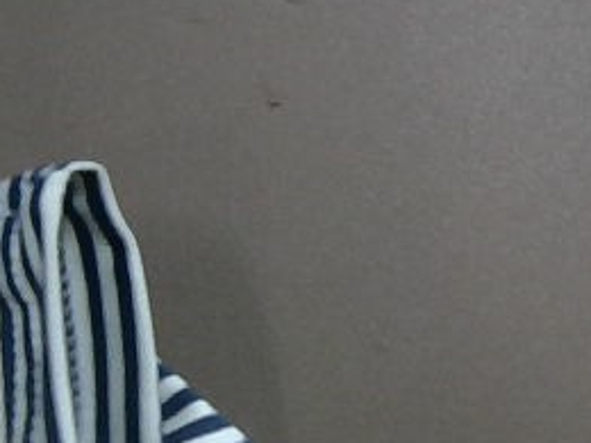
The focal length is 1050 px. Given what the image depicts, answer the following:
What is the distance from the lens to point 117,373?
18.0cm

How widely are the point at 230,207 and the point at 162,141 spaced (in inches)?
0.70

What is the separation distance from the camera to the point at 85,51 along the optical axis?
0.209 meters

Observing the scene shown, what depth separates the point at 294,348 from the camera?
194 mm

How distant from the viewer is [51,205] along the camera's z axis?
7.32 inches

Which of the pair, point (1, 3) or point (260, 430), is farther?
point (1, 3)

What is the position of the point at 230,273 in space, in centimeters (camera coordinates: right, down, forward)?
(-1.2, 1.0, 19.8)

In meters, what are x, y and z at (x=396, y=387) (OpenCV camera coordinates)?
(0.019, 0.031, 0.193)

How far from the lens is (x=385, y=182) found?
7.96 inches

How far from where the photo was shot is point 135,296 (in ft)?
0.604

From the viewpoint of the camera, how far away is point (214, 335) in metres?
0.195

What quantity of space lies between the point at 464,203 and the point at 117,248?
65 millimetres

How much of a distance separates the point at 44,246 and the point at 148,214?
0.075 feet

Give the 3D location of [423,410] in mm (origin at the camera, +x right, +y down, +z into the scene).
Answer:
(24, 35, 192)

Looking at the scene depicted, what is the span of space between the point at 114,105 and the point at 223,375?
0.055 m

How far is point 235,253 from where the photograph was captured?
19.9 centimetres

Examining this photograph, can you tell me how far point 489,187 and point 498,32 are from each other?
0.032m

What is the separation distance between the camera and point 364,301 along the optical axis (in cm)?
19.7
